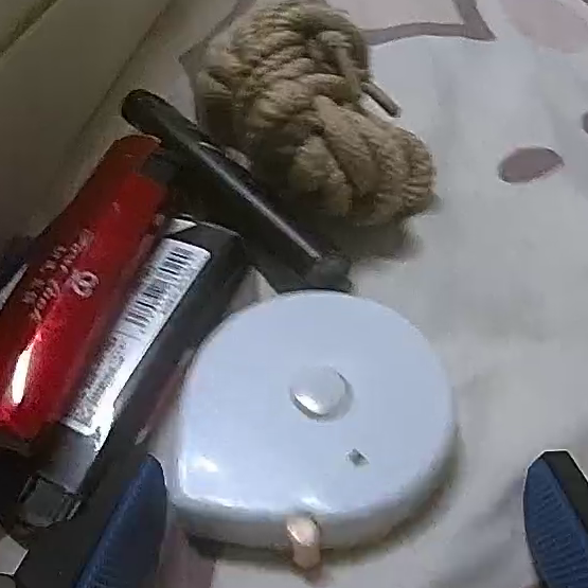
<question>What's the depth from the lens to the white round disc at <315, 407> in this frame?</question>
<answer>About 11.7 centimetres.</answer>
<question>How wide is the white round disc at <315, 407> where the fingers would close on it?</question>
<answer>About 5.1 centimetres.</answer>
